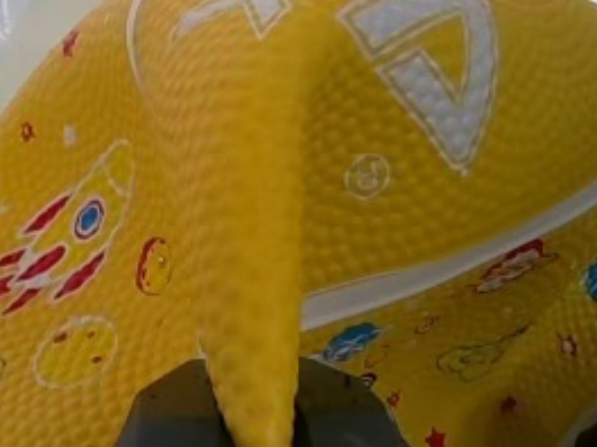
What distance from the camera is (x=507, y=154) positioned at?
4.81 inches

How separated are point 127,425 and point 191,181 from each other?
2.4cm

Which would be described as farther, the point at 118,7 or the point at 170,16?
the point at 118,7

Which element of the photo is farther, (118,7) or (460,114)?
(118,7)

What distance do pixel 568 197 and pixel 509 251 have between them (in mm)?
15

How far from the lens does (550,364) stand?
166mm

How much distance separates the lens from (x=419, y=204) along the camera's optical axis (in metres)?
0.11

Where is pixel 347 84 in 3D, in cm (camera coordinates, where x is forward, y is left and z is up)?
(10.0, -0.5, 1.5)

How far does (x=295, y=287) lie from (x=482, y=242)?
50 millimetres

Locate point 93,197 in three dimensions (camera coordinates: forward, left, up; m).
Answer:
(0.131, 0.030, 0.004)

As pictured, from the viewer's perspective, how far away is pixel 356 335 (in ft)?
0.37

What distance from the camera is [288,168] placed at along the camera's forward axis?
83 millimetres

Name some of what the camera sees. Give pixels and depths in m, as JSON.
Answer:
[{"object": "ball", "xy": [381, 231], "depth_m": 0.109}]

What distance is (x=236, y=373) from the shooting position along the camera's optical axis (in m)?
0.07

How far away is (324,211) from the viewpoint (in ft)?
0.33

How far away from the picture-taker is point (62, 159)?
14.0 cm

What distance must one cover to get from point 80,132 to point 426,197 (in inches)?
2.21
